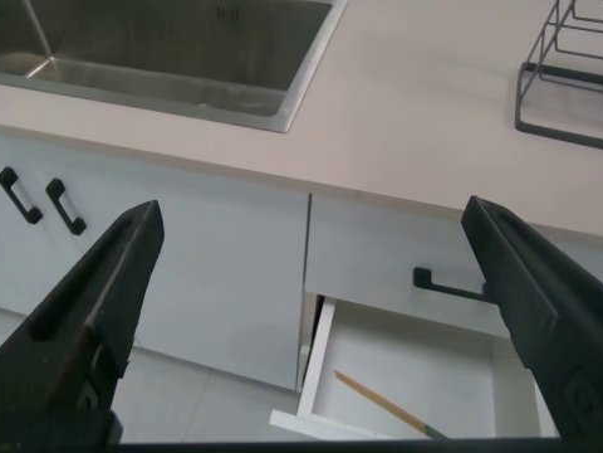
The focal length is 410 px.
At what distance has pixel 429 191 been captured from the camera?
36.9 cm

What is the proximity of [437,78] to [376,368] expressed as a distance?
0.46m

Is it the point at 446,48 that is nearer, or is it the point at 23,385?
the point at 23,385

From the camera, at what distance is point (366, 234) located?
43.1 centimetres

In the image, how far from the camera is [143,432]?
0.84 metres

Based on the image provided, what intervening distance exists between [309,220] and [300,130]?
0.09 m

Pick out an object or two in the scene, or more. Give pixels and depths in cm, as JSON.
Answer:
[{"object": "wooden stick", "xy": [381, 399], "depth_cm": 65.3}, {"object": "open drawer", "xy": [412, 378], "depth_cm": 68.0}]

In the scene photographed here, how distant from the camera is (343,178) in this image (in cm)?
37.2

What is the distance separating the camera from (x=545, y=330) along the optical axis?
0.291 feet

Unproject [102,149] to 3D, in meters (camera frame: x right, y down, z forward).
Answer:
(-0.199, -0.077, 0.397)

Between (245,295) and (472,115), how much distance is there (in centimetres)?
38.5

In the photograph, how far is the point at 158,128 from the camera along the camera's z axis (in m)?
0.41

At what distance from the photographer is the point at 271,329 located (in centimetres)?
67.4

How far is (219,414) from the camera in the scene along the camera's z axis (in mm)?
872

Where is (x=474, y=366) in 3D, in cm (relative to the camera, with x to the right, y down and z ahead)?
(29.5, 24.0, 70.4)

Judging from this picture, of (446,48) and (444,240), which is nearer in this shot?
(444,240)

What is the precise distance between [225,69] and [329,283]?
470 millimetres

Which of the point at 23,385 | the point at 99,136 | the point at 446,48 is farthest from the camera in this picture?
the point at 446,48
